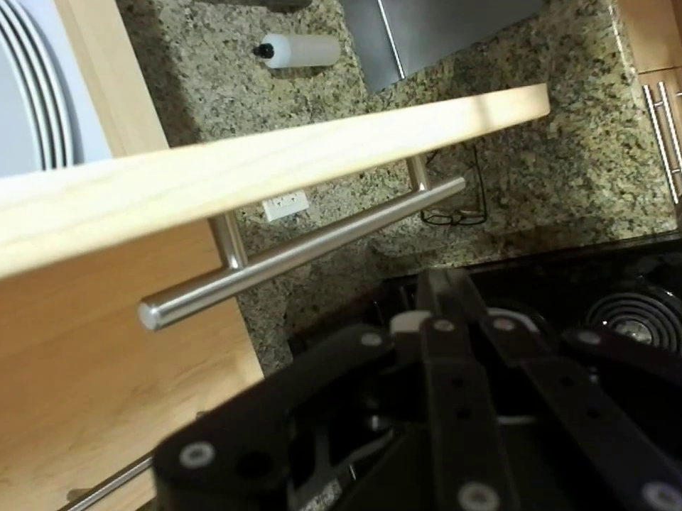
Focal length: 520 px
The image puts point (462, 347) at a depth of 11.8 cm.
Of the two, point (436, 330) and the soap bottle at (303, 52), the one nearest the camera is point (436, 330).
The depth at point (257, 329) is 102.1 cm.
